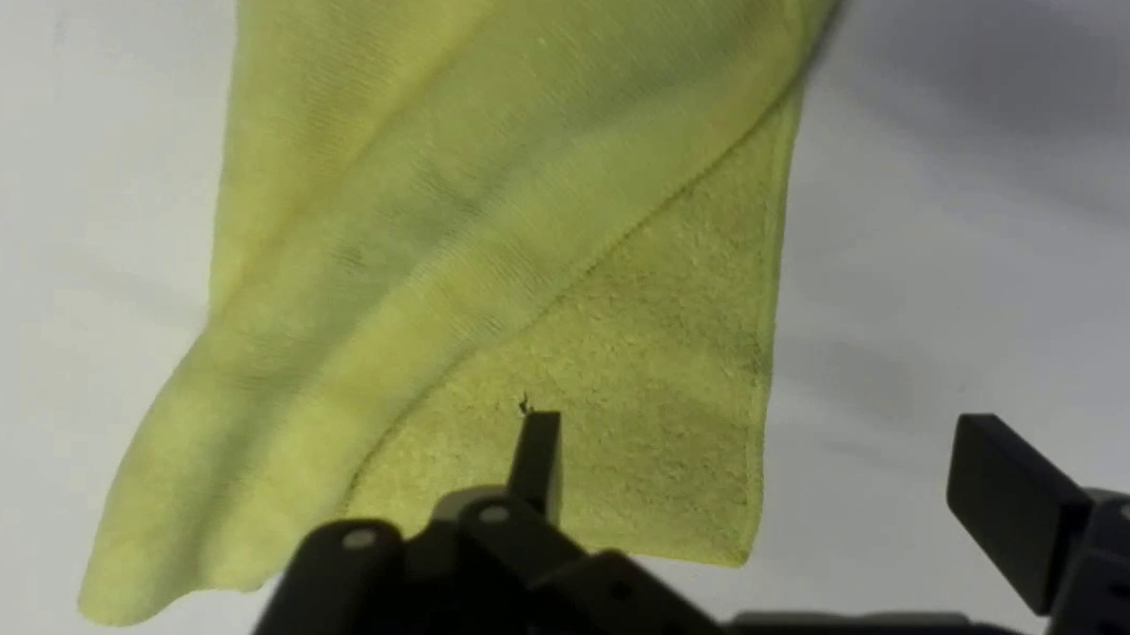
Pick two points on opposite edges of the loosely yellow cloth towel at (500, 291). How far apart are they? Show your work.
True span ~ 17.7 cm
Opposite edges: (215, 247), (770, 333)
Apparent span = sqrt((770 - 215)**2 + (333 - 247)**2) = 562 px
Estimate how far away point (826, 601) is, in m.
0.276
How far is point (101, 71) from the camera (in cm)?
23.2
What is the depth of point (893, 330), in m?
0.235
